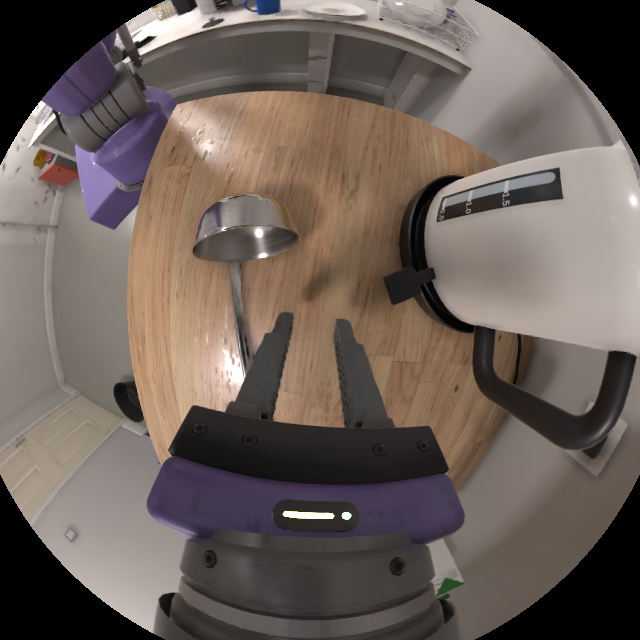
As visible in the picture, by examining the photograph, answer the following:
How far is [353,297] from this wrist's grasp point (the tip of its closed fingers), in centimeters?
5.9

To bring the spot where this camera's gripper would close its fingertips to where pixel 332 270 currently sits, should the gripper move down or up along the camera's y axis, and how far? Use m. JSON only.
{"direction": "up", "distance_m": 0.051}

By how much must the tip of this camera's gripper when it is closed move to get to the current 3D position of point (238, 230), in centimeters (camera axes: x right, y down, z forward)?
(-7.1, -8.7, 0.9)

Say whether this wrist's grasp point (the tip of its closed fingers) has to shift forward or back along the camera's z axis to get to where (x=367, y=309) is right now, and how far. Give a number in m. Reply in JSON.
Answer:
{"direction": "forward", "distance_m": 0.041}

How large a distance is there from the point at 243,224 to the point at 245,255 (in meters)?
0.083

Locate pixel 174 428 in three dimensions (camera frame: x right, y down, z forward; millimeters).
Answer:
(-205, 153, 226)

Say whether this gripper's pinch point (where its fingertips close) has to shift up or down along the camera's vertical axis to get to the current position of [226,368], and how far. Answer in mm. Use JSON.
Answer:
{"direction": "down", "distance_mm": 48}

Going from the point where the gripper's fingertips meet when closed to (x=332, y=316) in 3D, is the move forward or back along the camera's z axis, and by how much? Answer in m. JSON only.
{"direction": "forward", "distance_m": 0.040}

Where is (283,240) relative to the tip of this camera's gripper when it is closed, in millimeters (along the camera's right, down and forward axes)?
(-28, -75, 12)

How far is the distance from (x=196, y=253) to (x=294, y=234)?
81 millimetres

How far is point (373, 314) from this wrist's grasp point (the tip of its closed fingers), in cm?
7.3

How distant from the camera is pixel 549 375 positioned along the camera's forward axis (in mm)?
195

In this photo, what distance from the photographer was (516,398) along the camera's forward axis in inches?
4.21

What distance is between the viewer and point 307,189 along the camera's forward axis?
182 mm

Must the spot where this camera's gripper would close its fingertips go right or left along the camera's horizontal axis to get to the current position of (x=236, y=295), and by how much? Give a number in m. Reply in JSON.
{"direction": "left", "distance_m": 0.074}

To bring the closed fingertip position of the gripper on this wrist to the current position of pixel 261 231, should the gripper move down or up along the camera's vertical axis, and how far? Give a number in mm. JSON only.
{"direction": "up", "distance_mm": 87}

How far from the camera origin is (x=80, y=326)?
1016 mm

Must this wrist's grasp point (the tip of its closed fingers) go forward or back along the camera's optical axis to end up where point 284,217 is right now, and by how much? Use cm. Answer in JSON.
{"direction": "back", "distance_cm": 3.9}

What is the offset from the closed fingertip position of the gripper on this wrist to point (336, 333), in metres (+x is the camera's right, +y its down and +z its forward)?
(0.017, 0.006, -0.016)
